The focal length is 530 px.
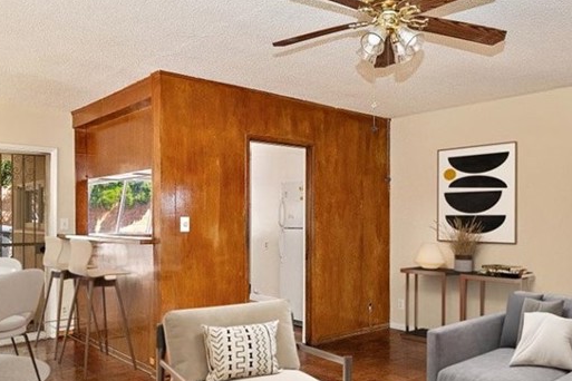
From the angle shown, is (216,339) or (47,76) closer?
(216,339)

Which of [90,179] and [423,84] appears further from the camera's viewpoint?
[90,179]

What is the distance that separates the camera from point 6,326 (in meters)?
4.10

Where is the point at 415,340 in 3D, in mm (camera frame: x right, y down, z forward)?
(1372, 1588, 5399)

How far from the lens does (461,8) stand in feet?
9.58

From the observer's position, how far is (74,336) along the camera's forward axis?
226 inches

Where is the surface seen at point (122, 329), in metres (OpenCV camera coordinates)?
(-1.49, 1.30, 5.01)

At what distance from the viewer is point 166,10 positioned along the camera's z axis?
3.11 meters

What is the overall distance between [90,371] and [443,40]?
3.76m

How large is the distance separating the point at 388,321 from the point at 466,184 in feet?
6.18

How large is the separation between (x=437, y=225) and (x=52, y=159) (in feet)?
13.5

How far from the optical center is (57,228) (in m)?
5.80

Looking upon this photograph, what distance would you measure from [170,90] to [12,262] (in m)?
2.17

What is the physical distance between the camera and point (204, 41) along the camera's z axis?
363cm

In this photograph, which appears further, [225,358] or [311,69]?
[311,69]

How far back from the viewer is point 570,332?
302 cm

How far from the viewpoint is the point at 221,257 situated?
4678 millimetres

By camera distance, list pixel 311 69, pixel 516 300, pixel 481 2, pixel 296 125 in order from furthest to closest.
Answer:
pixel 296 125 > pixel 311 69 > pixel 516 300 > pixel 481 2

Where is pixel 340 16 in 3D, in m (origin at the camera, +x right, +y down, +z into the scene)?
(0.33, -0.99, 3.13)

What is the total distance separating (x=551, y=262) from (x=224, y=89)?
10.9ft

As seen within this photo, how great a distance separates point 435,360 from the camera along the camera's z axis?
10.2ft

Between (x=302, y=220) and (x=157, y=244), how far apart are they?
1868mm

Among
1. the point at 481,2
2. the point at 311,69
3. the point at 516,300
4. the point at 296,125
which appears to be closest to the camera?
the point at 481,2
